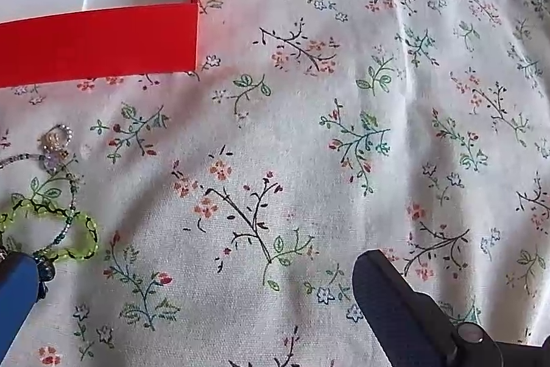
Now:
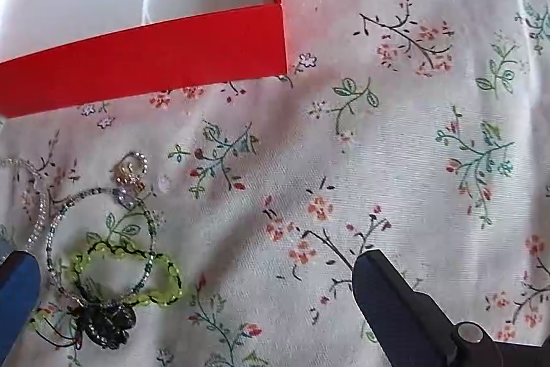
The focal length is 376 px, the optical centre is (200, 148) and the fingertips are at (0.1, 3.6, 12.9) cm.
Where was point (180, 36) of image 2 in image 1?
[112, 24]
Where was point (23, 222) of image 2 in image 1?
out of view
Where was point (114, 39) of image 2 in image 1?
[56, 20]
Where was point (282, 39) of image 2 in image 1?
[194, 41]
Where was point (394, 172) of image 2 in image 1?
[284, 146]
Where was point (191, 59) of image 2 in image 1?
[117, 48]
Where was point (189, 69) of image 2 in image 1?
[114, 58]
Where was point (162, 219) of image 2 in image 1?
[82, 182]
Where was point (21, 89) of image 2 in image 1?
out of view
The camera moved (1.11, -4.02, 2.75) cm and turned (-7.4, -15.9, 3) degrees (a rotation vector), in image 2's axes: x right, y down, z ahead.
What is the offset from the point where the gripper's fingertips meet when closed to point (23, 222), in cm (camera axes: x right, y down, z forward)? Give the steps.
Match in image 1: out of view, so can't triangulate
Estimated depth ≈ 19.8 cm
Right of the camera ≈ -10.3 cm
Down from the camera ≈ 4.3 cm
From the fingertips = (right, down, depth) − fingertips = (-10.3, 4.3, 19.8) − (0.1, 3.6, 12.9) = (-10.4, 0.7, 6.9) cm
Between the fingers? no
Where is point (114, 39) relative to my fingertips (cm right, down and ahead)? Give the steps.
Match in image 1: (56, 20)
Lens distortion: too large to triangulate
Estimated depth ≈ 15.3 cm
Right of the camera ≈ -3.7 cm
Down from the camera ≈ -4.6 cm
From the fingertips = (right, down, depth) − fingertips = (-3.7, -4.6, 15.3) − (0.1, 3.6, 12.9) = (-3.8, -8.2, 2.4) cm
Between the fingers? no
